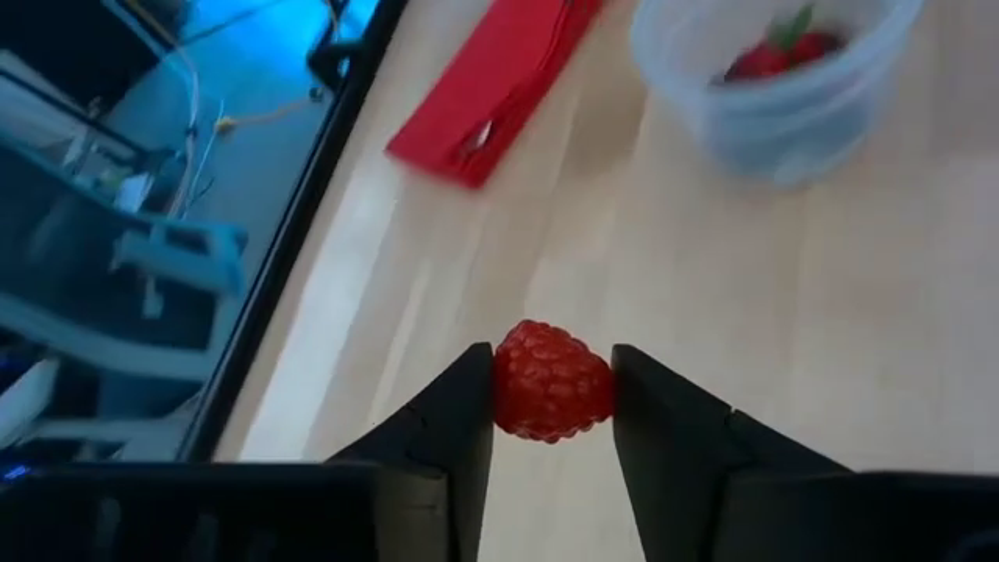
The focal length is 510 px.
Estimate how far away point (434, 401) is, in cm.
7.9
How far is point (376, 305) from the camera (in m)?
0.364
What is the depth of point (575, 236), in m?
0.301
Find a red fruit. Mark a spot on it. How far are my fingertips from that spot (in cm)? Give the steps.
Where the fingertips would meet: at (550, 375), depth ≈ 11.0 cm
Red fruit: at (553, 380), depth ≈ 9.5 cm
Ahead = object depth - fingertip depth = 9.5 - 11.0 = -1.5 cm
Right of the fingertips ≈ -0.1 cm
Down from the fingertips ≈ -0.1 cm
Total distance = √(ahead² + right² + down²) = √((-1.5)² + (-0.1)² + (-0.1)²) = 1.5 cm
